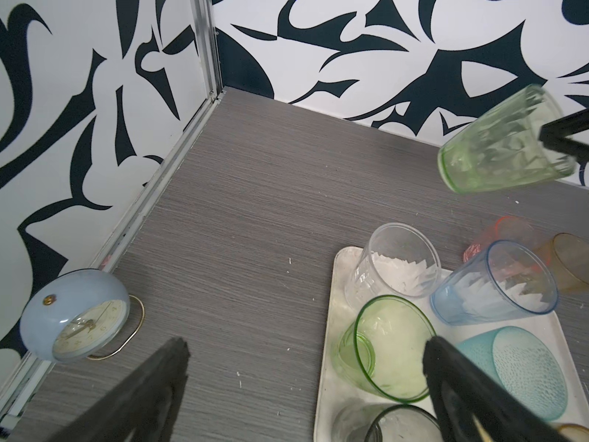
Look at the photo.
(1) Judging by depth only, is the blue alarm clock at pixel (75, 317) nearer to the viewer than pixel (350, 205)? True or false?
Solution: True.
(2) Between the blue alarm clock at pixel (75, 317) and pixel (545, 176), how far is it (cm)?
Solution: About 48.5 cm.
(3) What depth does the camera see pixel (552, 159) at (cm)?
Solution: It's 23.6 cm away.
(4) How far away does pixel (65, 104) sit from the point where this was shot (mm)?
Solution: It's about 306 mm away.
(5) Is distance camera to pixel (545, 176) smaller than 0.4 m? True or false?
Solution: True.
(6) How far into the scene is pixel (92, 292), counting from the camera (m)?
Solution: That's 0.266 m.
